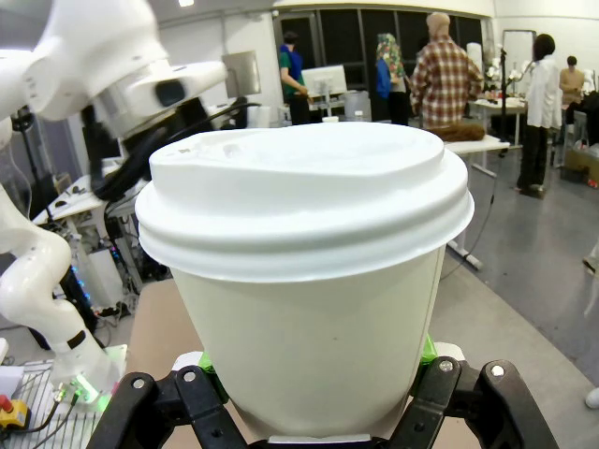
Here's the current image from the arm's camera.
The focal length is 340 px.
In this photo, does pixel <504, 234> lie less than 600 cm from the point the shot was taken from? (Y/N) Y
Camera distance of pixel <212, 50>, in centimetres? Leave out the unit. 516.0
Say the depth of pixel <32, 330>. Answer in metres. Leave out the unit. 1.829
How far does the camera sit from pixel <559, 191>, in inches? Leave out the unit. 118.9
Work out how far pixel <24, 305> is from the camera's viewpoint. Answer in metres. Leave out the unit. 0.505
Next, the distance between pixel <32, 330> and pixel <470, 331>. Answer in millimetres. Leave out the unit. 2856
